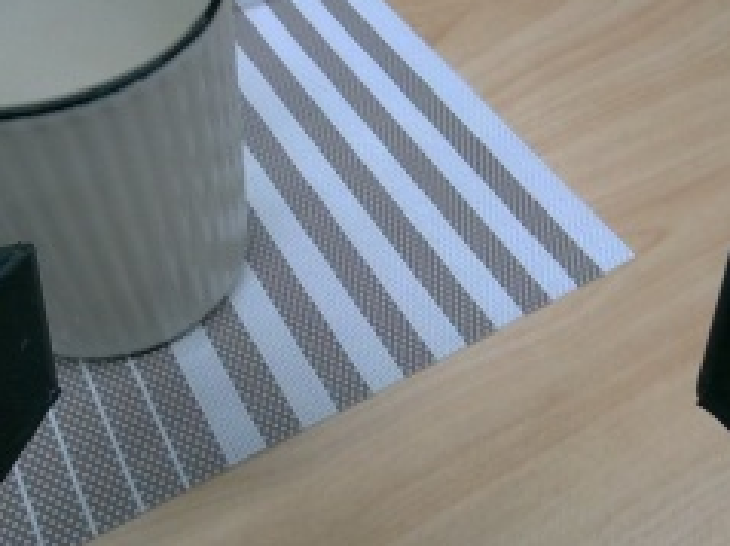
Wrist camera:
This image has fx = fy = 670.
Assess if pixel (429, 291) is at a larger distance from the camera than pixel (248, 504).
Yes
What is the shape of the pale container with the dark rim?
Round, like a cylinder
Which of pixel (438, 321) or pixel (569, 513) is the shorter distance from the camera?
Pixel (569, 513)
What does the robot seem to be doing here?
Picking up or placing a cup
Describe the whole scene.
A pale, ribbed cup with a dark rim stands on a placemat with grey-brown and white stripes. The mat lies on a light wood-grain surface. Dark gripper parts show at the left and right edges of the photo.
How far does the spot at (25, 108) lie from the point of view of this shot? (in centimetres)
Roughly 12.1 cm
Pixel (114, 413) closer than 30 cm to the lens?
Yes
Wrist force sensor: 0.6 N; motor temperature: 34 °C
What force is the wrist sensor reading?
0.6 N
